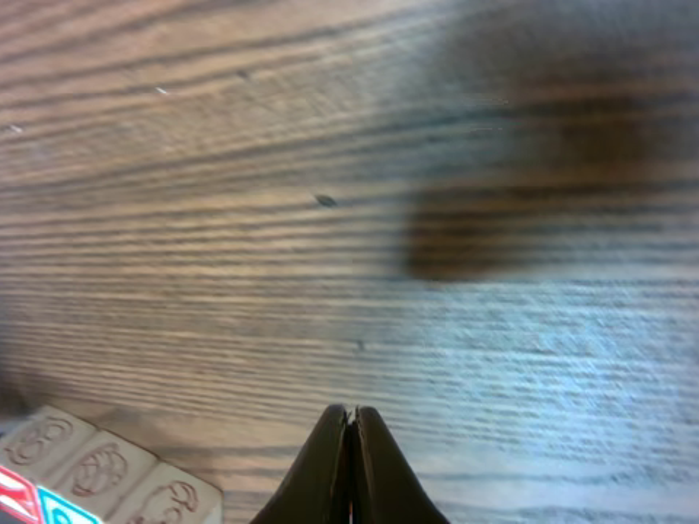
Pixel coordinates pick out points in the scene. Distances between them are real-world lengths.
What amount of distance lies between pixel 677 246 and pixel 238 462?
0.15 meters

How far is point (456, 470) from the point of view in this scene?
13.6 cm

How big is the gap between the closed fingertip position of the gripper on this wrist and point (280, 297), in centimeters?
5.0

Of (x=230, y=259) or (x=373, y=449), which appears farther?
(x=230, y=259)

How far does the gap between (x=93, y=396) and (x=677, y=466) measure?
0.645 ft

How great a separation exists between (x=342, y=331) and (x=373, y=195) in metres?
0.04

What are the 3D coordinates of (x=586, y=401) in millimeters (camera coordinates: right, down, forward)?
(57, 33, 113)

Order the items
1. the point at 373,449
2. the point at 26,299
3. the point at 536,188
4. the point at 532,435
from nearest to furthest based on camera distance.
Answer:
the point at 373,449 < the point at 536,188 < the point at 532,435 < the point at 26,299

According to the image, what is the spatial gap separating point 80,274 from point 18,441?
3.21 inches

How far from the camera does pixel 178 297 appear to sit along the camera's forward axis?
0.15 m

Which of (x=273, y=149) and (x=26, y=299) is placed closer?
(x=273, y=149)

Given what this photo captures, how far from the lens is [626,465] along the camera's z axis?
4.54 inches

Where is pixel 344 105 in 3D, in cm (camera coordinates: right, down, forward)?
(-0.1, -3.5, 10.5)

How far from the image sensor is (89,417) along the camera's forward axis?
196 mm

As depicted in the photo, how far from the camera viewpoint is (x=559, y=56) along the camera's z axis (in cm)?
8.7

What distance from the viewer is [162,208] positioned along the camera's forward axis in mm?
136

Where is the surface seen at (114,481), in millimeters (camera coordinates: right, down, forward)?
(-89, 83, 176)

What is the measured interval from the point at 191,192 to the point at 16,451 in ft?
0.45

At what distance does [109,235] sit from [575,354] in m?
0.14

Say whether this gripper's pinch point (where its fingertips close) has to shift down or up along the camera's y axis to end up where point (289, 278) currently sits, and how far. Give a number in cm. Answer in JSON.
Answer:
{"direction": "up", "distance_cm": 3.0}

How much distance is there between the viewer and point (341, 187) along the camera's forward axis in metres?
0.11

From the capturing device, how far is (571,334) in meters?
0.11

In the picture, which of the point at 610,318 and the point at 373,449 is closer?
the point at 373,449

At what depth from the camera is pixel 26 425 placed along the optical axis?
0.19m

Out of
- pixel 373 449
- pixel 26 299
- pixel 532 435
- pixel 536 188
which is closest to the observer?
pixel 373 449

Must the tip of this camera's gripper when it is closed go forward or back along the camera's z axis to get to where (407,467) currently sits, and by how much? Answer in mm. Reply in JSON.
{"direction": "back", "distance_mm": 27}

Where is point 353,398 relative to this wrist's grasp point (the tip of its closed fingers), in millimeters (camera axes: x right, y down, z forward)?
(2, 6, 44)
